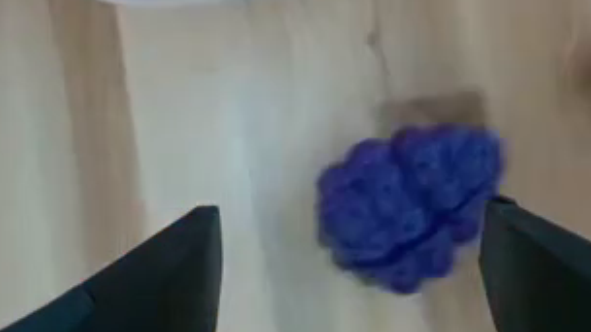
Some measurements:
Q: What distance is the surface at 214,169 from the camera at in cm? Use a full sentence.
A: Seen from the camera, the surface at 214,169 lies at a depth of 24.0cm.
Q: Between the surface at 329,117 and the surface at 374,243, which is further from where the shot was taken? Use a full sentence.
A: Comparing the surface at 374,243 with the surface at 329,117, the object at greater depth is the surface at 329,117.
Q: How far is the surface at 368,181 located from the surface at 269,111 in cm? Use a full sentence.
A: The distance of the surface at 368,181 from the surface at 269,111 is about 6.0cm.
Q: Estimate the camera's range to the surface at 115,22. (in cm) Use a full sentence.
A: Judging by eye, the surface at 115,22 is 24.4cm from the camera.
Q: Estimate depth: the surface at 368,181. (in cm) Use a full sentence.
A: Relative to the camera, the surface at 368,181 sits at a depth of 19.1cm.
Q: What depth would a depth sensor at the camera report for the surface at 578,33 in cm? Use a full sentence.
A: The depth of the surface at 578,33 is 21.4cm.
